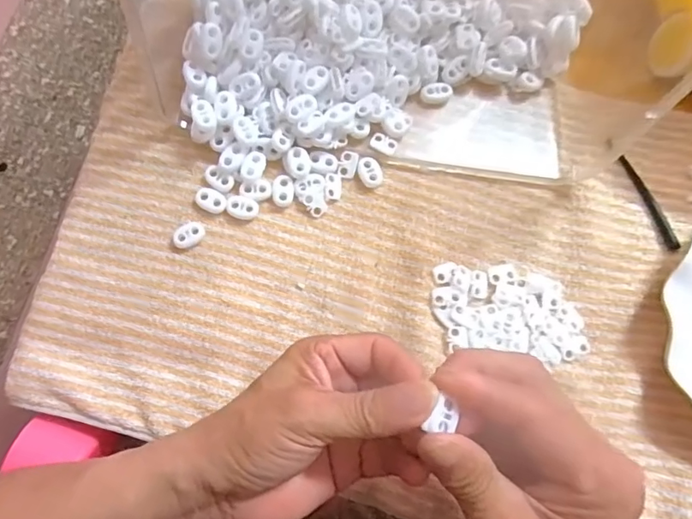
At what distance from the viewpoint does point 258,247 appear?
335 millimetres

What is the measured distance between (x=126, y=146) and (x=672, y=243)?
38.3 centimetres

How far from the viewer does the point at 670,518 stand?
1.070 feet

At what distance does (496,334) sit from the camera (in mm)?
338

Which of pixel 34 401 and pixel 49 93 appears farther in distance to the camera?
pixel 49 93

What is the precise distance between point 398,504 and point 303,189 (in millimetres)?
211

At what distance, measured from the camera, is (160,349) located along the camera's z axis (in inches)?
12.13

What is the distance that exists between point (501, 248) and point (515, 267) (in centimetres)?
1.6

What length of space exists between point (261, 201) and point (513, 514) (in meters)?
0.231

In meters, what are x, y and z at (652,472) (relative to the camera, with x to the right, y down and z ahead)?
(0.189, 0.134, 0.336)

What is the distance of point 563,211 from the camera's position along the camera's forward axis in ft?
1.202

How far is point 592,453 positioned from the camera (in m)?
0.211

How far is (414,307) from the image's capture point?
0.336 meters

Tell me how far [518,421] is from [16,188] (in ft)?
3.036

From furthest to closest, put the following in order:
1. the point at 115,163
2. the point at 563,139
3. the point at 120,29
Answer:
the point at 120,29 > the point at 563,139 > the point at 115,163

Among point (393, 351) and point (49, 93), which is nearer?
point (393, 351)

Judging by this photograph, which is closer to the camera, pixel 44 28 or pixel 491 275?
pixel 491 275

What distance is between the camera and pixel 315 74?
1.099 feet

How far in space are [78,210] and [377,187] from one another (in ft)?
0.693

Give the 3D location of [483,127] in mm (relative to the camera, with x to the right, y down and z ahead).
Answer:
(95, -94, 371)

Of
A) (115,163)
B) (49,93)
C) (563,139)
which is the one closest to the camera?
(115,163)

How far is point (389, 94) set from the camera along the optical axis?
355 mm

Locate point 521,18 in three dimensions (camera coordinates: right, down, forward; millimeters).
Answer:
(118, -166, 367)
